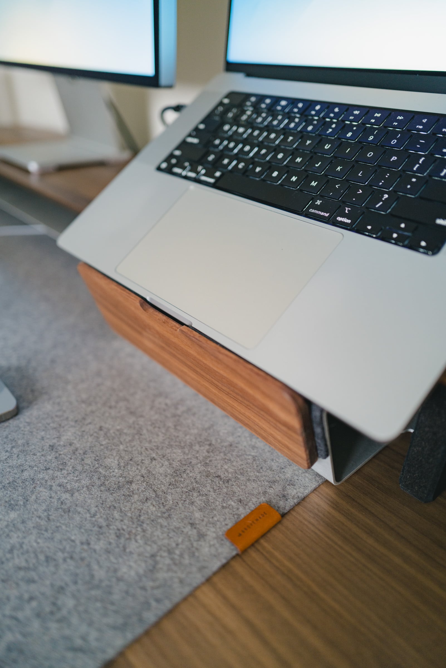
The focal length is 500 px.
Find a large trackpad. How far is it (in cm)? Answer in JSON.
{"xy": [229, 262], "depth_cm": 33.4}
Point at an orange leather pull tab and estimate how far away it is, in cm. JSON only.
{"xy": [253, 526], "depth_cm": 31.9}
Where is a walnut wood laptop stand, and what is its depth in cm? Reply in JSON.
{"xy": [210, 369], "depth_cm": 32.9}
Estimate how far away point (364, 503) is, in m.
0.332
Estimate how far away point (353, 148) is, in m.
0.343
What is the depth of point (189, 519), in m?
0.329
